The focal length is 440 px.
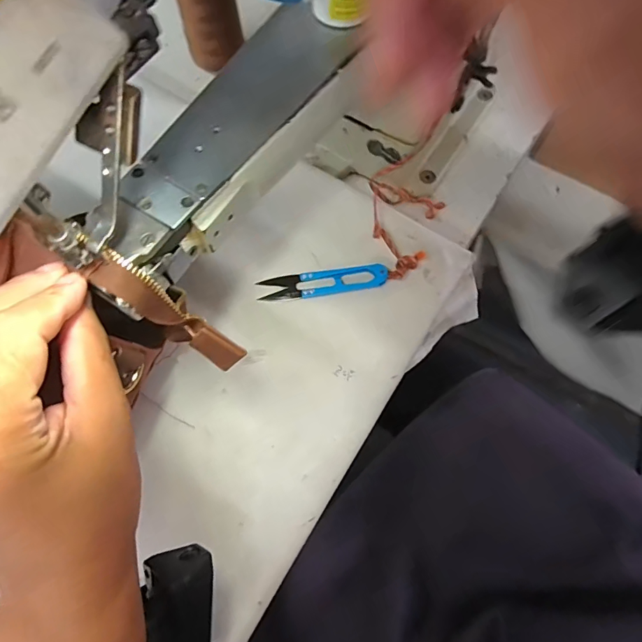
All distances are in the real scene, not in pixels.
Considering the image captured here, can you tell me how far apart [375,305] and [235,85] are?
179 millimetres

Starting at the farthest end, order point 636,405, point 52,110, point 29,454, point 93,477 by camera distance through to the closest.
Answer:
point 636,405, point 93,477, point 29,454, point 52,110

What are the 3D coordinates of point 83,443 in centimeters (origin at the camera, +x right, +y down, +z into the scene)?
(-9.2, 4.8, 16.9)

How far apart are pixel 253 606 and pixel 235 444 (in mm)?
101

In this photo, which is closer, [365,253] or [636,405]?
[365,253]

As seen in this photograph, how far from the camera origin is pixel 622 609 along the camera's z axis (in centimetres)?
33.5

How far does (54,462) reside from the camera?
0.512ft

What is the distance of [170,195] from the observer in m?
0.22

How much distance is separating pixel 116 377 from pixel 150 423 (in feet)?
0.44

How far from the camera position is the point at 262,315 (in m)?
0.34

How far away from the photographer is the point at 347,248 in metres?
0.36

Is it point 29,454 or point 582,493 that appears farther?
point 582,493

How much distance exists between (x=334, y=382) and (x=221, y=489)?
0.11 metres

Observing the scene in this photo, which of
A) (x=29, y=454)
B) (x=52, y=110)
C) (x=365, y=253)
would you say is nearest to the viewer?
(x=52, y=110)

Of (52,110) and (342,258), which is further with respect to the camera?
(342,258)

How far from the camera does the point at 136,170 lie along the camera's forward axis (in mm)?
227

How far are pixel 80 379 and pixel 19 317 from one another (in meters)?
0.04

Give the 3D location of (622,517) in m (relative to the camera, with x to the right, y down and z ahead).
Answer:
(0.259, 0.169, 0.374)

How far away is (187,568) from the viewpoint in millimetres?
232

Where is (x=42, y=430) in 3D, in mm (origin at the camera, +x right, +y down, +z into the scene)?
(-99, 39, 154)

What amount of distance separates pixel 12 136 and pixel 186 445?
0.25 m

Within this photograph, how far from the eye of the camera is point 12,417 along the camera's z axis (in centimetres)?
14.4

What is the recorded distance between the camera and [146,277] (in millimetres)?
210
